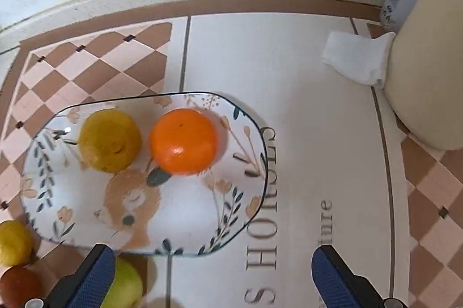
Input: The lemon seen at <111, 140> is how far from the camera? (in mm) No need to be exact.
Output: 233 mm
Input: Could you tell me the width of the orange seen at <183, 138>? (in mm) No need to be exact.
Output: 60 mm
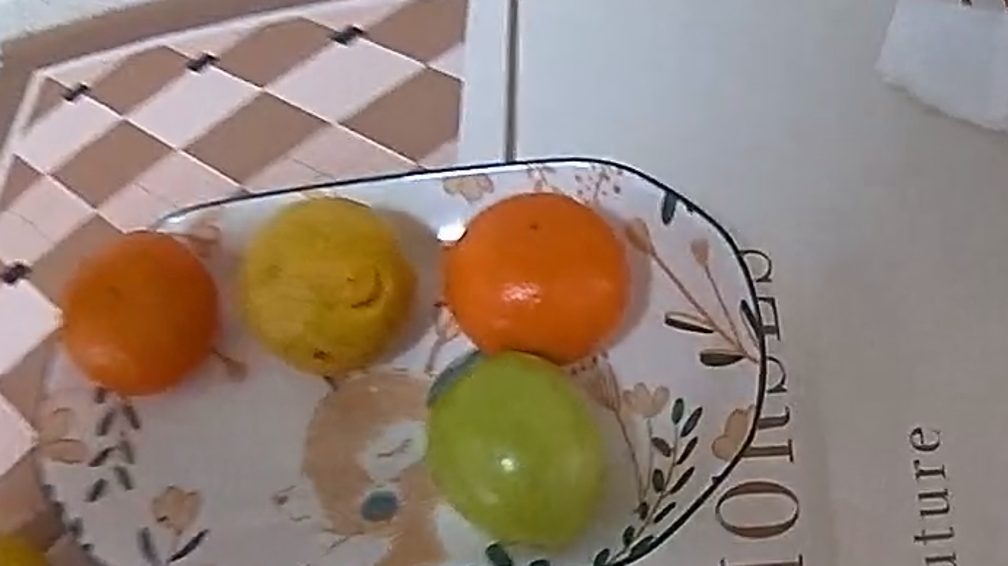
Input: The lemon seen at <324, 283> is how far from the camera? (in mm) No need to be exact.
Output: 288 mm
Input: Could you tell me the width of the lemon seen at <324, 283>? (in mm) No need to be exact.
Output: 58 mm
